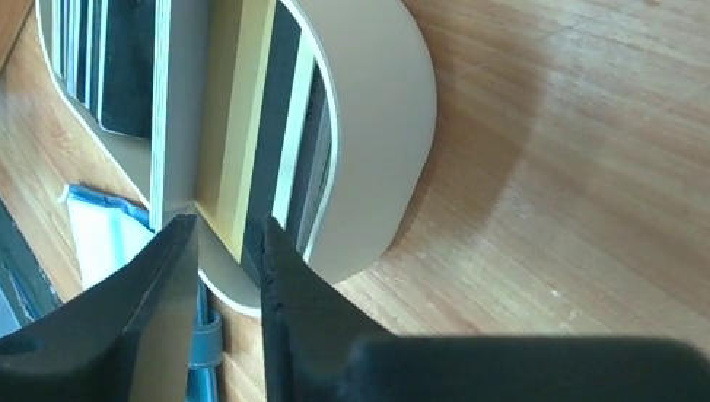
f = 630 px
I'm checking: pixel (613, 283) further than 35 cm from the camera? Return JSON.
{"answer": false}

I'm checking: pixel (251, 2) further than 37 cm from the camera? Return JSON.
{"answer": false}

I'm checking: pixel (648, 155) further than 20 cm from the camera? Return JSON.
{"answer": false}

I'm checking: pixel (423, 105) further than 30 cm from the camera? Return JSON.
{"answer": false}

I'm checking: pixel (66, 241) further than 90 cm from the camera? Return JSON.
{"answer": false}

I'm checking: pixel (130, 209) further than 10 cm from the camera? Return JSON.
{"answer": true}

